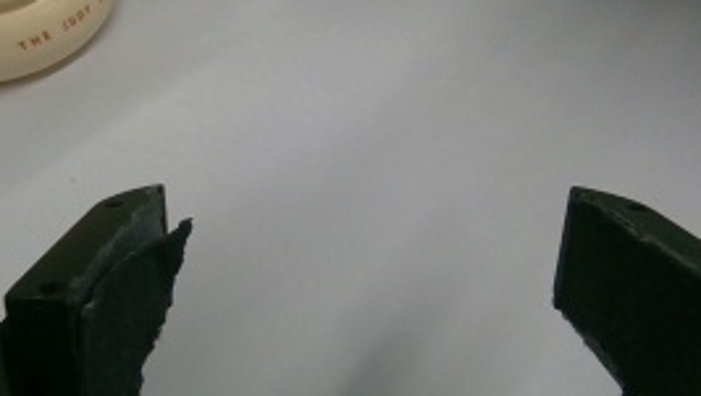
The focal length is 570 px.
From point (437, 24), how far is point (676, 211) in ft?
0.416

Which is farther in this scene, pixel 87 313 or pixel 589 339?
pixel 589 339

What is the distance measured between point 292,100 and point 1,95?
0.113 m

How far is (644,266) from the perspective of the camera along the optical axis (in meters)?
0.082

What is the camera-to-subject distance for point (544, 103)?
0.800ft

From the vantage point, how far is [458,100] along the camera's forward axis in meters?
0.238

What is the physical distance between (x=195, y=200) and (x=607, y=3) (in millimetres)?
229

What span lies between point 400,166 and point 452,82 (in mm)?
54

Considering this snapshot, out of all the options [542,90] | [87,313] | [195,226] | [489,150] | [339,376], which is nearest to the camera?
[87,313]

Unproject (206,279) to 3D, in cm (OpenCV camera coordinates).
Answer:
(-4.6, 2.6, 17.9)

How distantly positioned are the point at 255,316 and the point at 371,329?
0.036 meters

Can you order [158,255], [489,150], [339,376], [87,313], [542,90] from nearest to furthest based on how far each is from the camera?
[87,313] → [158,255] → [339,376] → [489,150] → [542,90]

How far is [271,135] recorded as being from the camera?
21.6 cm

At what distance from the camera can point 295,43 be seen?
0.811 ft

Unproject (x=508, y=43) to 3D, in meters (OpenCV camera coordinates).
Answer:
(0.072, -0.071, 0.265)

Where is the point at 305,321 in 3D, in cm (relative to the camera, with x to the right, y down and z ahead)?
(-1.4, 3.8, 17.5)

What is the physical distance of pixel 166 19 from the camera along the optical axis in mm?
247

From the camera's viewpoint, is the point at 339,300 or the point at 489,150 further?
the point at 489,150

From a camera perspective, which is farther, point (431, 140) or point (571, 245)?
point (431, 140)

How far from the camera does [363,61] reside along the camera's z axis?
0.806ft

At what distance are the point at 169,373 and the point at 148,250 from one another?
90 millimetres

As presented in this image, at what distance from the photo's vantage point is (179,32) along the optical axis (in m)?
0.243

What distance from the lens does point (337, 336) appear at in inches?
6.84
